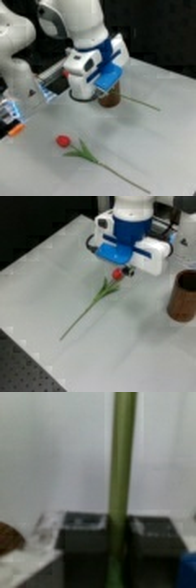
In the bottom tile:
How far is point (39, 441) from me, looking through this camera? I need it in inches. around 10 inches
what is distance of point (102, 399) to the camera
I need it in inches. around 9 inches
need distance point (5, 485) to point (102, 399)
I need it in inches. around 5 inches
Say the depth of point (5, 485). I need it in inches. around 11 inches
